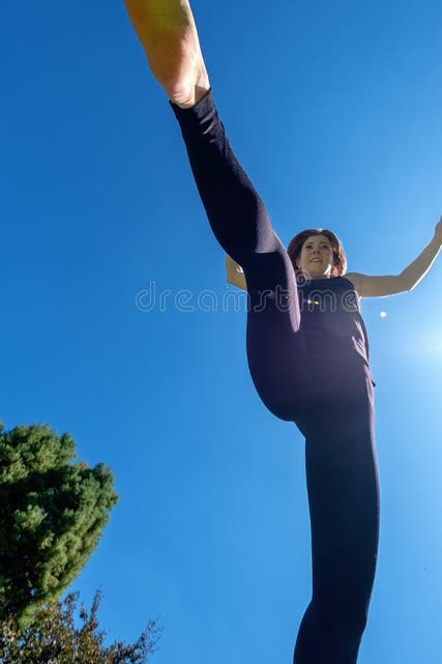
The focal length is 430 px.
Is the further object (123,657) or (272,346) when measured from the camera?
(123,657)

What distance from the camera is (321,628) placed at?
1.58 meters

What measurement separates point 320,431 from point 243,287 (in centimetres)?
134

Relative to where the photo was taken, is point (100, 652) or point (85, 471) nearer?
point (100, 652)

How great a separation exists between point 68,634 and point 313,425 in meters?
10.0

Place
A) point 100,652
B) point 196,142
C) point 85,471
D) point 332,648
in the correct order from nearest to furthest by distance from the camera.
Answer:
point 196,142 → point 332,648 → point 100,652 → point 85,471

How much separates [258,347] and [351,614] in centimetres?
98

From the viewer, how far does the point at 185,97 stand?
1.28 meters

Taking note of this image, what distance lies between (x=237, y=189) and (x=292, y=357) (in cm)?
63

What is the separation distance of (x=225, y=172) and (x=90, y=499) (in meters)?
11.1

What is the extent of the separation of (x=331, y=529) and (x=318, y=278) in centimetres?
149

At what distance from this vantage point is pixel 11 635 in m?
9.28

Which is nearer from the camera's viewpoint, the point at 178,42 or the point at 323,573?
the point at 178,42

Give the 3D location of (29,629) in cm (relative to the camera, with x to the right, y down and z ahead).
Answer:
(-383, 598, 966)

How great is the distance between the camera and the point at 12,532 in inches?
377

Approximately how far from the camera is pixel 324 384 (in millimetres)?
1753

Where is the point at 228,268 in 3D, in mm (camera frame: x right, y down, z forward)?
(61, -443, 2898)

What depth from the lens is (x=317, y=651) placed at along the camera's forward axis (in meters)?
1.58

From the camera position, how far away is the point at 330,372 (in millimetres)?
1803

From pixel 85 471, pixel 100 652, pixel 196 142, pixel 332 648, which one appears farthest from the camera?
pixel 85 471

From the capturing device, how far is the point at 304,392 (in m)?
1.66

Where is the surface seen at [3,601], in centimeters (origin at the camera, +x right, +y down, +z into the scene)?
(-421, 522, 930)

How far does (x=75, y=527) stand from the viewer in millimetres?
10464
